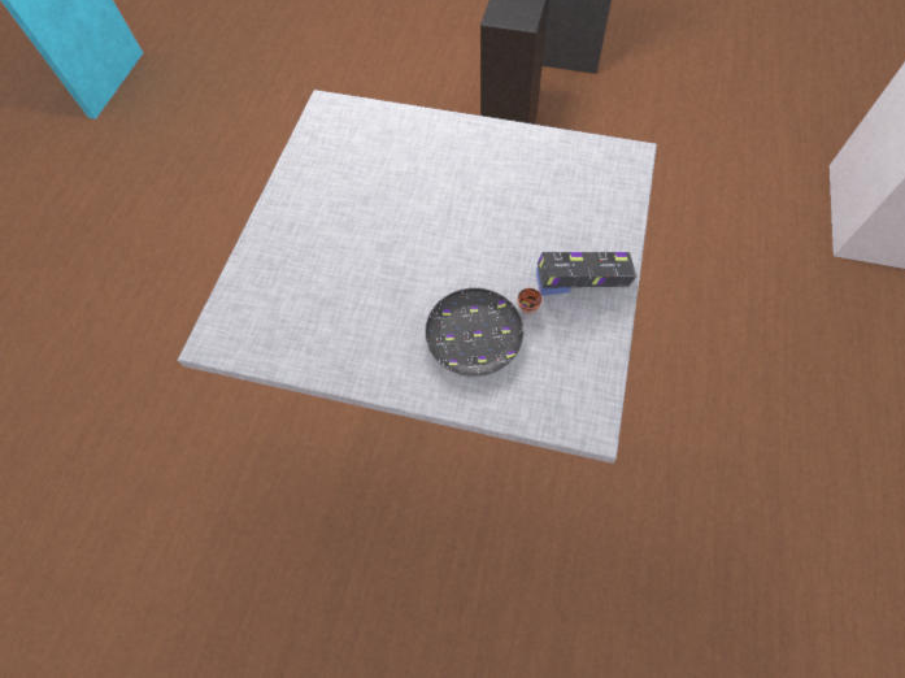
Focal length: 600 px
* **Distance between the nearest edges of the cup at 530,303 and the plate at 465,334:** 0.7 cm
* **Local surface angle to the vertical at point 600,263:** 79°
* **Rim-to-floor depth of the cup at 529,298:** 2.8 cm
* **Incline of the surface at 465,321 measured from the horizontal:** 0°
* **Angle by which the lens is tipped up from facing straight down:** 27°
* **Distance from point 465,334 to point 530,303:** 13.9 cm
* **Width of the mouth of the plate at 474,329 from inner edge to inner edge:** 17.6 cm
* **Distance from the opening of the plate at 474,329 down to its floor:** 2.0 cm
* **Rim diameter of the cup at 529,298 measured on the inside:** 4.3 cm
